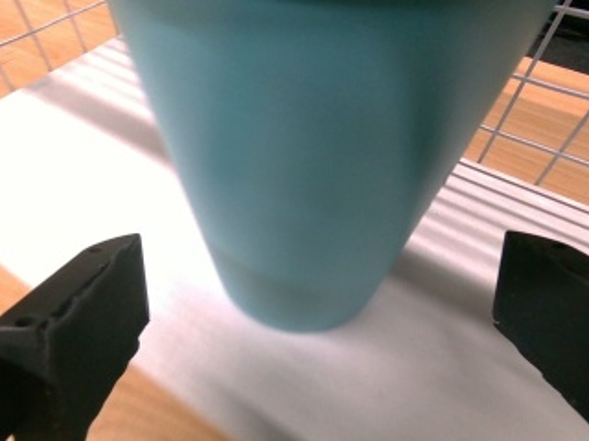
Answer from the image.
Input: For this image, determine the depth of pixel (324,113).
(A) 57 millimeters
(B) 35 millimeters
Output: A
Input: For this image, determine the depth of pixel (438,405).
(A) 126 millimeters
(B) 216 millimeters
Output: A
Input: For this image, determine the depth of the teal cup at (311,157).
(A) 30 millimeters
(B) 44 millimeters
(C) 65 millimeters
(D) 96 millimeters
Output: C
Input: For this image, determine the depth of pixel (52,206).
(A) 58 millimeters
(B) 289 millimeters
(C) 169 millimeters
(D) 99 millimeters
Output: C
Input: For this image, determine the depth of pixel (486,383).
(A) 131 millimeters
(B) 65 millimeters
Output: A
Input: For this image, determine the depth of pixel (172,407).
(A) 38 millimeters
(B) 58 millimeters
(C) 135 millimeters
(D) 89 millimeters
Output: C
